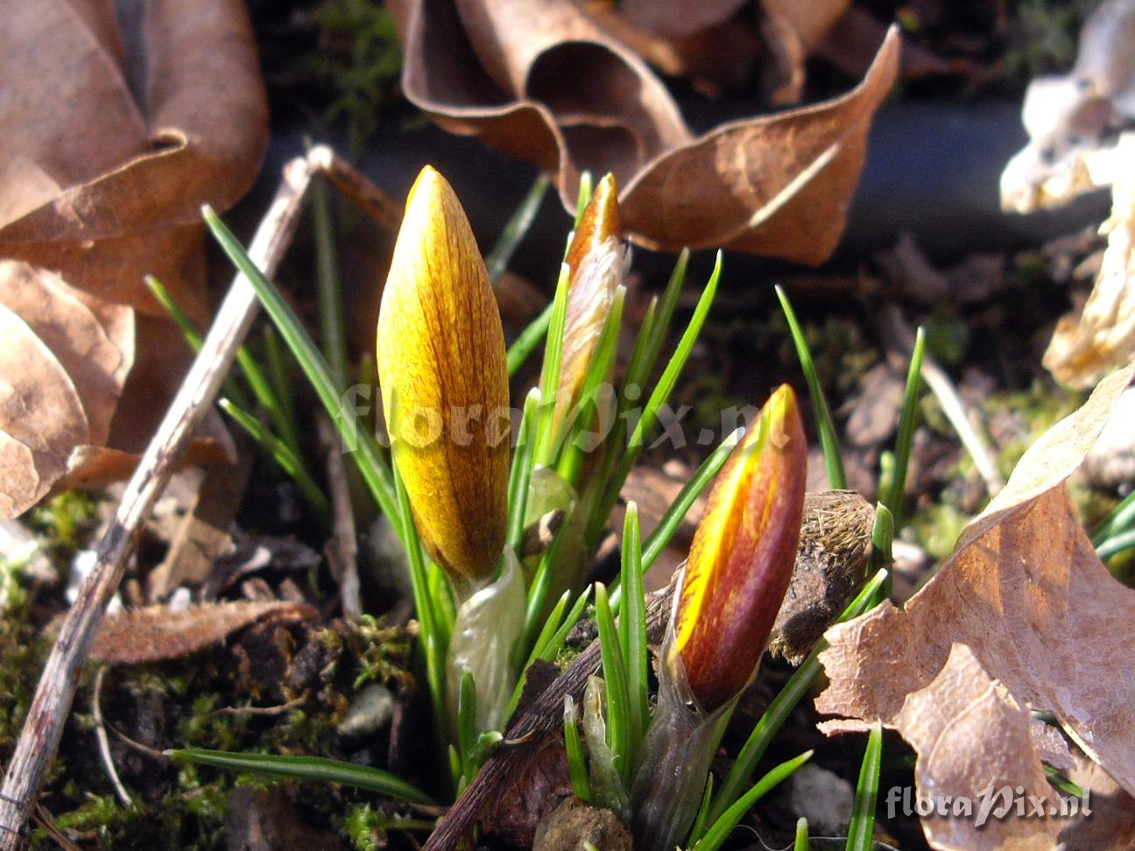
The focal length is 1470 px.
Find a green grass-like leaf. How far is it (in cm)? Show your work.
Location: (313, 370)
Edge pixels: (207, 204), (405, 526)
Apparent span = √((405 − 207)² + (526 − 204)²) = 378 px
True span ≈ 3.3 cm
Distance = focal length × true span / apparent span = 1470 × 3.3 / 378 = 12.8 cm
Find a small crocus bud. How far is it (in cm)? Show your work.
Location: (445, 383)
Edge pixels: (425, 169), (466, 581)
Apparent span = √((466 − 425)² + (581 − 169)²) = 414 px
True span ≈ 3.0 cm
Distance = focal length × true span / apparent span = 1470 × 3.0 / 414 = 10.7 cm
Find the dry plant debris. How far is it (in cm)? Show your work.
Location: (182, 628)
Edge pixels: (91, 646), (313, 608)
Apparent span = √((313 − 91)² + (646 − 608)²) = 225 px
True span ≈ 2.0 cm
Distance = focal length × true span / apparent span = 1470 × 2.0 / 225 = 13.1 cm
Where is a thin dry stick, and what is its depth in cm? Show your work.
Location: (344, 522)
Edge pixels: (324, 415), (353, 615)
Apparent span = √((353 − 324)² + (615 − 415)²) = 202 px
True span ≈ 1.9 cm
Distance = focal length × true span / apparent span = 1470 × 1.9 / 202 = 13.8 cm
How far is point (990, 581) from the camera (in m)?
0.12
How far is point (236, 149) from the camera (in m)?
0.15
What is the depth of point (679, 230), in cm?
15.6
